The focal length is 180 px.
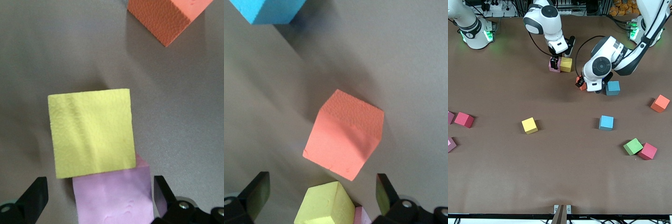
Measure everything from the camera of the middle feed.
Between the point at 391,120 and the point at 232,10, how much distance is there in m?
0.220

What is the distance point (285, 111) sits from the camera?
24.4 centimetres

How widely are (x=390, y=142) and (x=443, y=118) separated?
6.2cm

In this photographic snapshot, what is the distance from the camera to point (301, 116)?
23.9 cm

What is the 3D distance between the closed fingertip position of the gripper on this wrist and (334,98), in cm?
8.2

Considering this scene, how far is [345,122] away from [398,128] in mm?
81

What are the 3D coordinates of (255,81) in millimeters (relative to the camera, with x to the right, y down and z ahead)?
(-105, -40, 236)

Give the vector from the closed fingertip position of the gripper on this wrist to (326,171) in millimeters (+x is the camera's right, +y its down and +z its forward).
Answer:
(-3, 26, 109)

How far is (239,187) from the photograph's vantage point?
14.23 inches

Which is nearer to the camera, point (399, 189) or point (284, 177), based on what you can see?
point (399, 189)

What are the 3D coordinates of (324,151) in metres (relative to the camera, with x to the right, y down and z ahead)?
(-0.011, 0.039, 0.179)

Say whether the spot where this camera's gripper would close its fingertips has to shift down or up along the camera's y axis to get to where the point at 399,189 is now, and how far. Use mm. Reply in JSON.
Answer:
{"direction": "down", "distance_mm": 43}

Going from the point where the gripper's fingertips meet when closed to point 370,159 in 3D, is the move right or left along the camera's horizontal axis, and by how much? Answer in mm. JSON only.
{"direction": "right", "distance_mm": 57}

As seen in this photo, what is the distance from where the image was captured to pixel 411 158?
0.723 ft

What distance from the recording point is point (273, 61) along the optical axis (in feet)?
0.708

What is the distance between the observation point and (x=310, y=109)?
231mm

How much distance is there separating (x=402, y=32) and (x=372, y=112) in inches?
3.19

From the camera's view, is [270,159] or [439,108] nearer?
[439,108]

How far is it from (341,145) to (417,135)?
9.5cm

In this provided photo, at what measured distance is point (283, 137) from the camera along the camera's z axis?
266mm

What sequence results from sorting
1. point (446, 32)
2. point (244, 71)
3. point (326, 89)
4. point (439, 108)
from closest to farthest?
1. point (446, 32)
2. point (439, 108)
3. point (326, 89)
4. point (244, 71)

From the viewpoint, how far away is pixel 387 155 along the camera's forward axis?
0.228 metres

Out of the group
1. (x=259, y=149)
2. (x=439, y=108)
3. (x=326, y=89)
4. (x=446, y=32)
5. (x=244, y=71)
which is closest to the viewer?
(x=446, y=32)

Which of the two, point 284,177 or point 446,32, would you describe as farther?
point 284,177

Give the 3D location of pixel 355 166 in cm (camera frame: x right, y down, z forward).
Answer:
(1.9, 5.3, 17.6)

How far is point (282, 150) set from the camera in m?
0.279

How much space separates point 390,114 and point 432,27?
92mm
